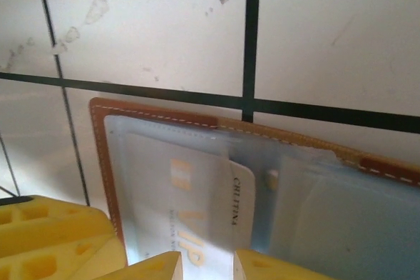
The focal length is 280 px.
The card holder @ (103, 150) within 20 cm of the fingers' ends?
yes
